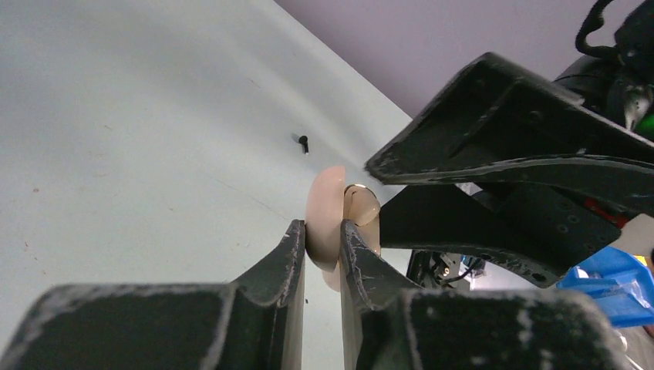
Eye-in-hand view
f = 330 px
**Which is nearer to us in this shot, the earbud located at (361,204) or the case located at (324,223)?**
case

